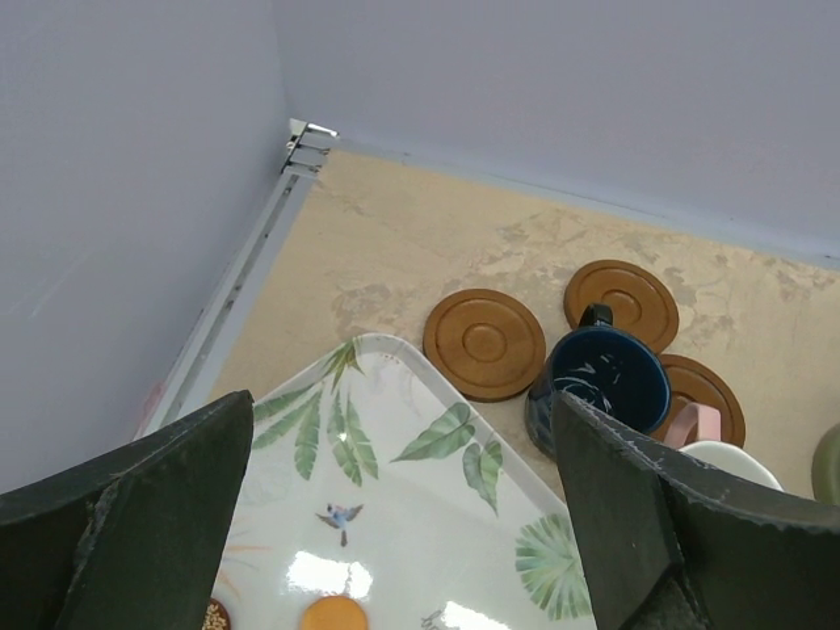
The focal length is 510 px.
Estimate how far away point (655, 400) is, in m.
0.368
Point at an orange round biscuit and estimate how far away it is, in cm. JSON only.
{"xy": [336, 610], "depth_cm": 33.6}
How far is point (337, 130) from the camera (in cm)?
60.4
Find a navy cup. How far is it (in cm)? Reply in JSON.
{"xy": [599, 364], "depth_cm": 40.4}
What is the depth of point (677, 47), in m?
0.440
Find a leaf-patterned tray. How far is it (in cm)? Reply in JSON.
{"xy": [383, 498], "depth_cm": 38.2}
